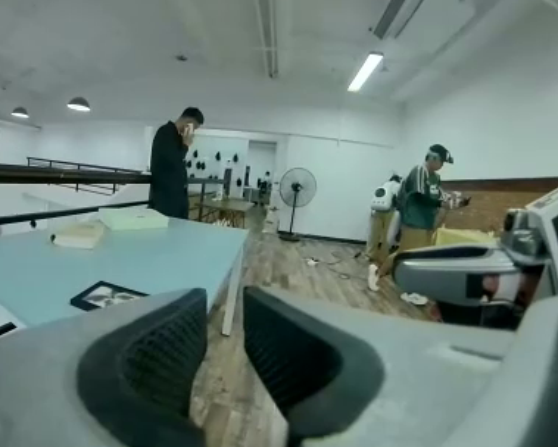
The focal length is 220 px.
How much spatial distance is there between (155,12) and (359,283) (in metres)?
4.62

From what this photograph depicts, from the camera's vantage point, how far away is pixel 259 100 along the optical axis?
413.9 centimetres

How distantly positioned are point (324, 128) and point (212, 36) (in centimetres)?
284.0

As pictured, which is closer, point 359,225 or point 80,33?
point 80,33

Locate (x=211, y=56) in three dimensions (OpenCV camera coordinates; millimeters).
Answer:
(-1136, -3068, 3214)

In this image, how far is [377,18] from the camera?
221.2 centimetres

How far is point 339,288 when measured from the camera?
104.10 inches

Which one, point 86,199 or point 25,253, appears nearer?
point 25,253

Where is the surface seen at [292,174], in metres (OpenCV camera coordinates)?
(0.286, -0.995, 4.491)

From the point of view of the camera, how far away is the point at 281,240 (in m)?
4.28

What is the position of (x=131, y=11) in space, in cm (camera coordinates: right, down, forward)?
(-190.1, -290.7, 172.0)

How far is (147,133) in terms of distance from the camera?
392.8 centimetres

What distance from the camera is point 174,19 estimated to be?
82.89 inches

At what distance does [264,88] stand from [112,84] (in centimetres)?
359.8

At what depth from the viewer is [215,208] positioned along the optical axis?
286.1 centimetres

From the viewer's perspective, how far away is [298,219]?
4725 mm

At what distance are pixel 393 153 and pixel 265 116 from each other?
2916 millimetres

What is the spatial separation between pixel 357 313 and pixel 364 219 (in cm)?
504.2

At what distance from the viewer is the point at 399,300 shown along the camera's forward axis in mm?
2533

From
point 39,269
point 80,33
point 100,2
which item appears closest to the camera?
point 39,269

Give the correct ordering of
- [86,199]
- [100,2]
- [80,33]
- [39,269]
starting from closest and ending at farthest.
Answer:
[39,269]
[100,2]
[80,33]
[86,199]

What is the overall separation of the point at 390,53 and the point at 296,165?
2.72 metres
